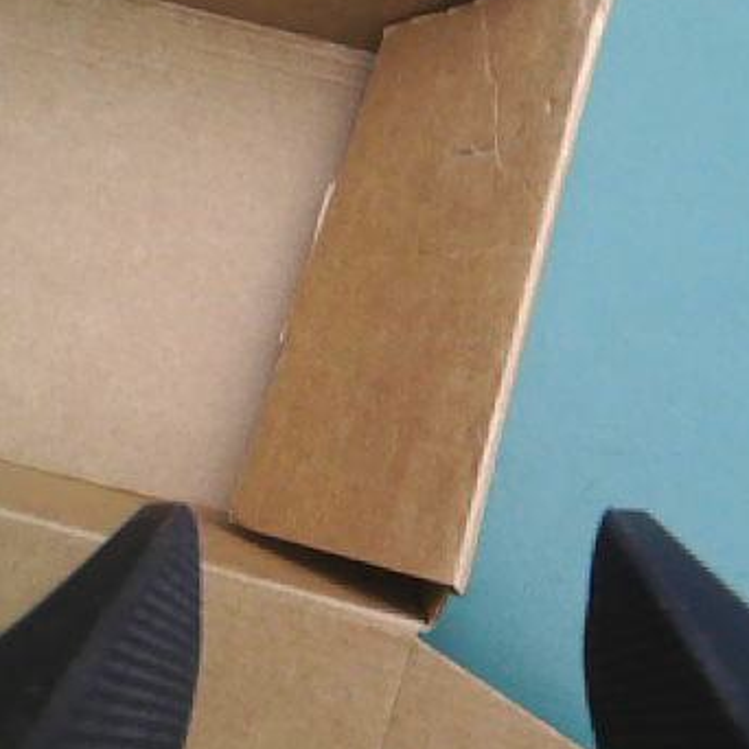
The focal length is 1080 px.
1. gripper axis vs the box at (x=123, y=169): inside 0.05 m?
no
2. Robot, how far forward along the gripper's axis is the box from your fingertips? In metres, please.
0.276 m
